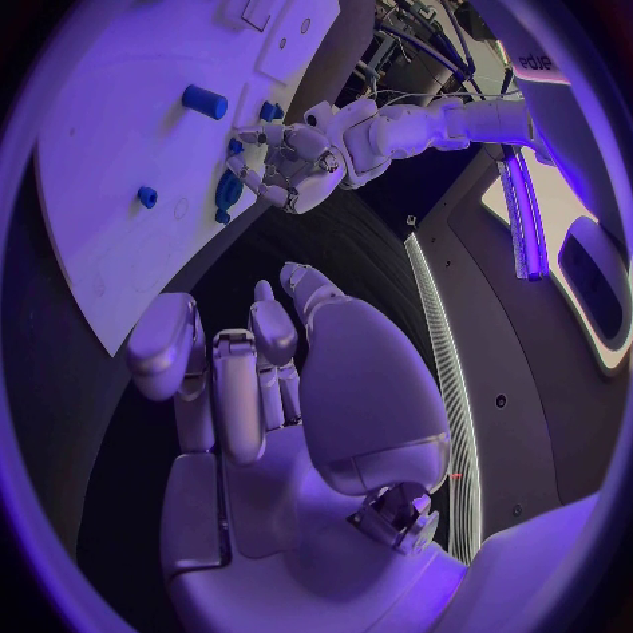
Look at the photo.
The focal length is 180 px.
(1) Less than 0.8 meters between the lens and pixel (x=246, y=216)? Answer in JSON.
Solution: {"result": true}
(2) Checking: how far is pixel (x=420, y=205) from my camera right now in metres? Answer in JSON.
Solution: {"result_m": 2.56}
(3) Pixel (x=398, y=250) is how far from the camera in metres? Answer in JSON.
Solution: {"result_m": 2.46}
(4) Is it the case that pixel (x=209, y=153) lies farther from the camera than pixel (x=362, y=208)? Answer in JSON.
Solution: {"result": false}
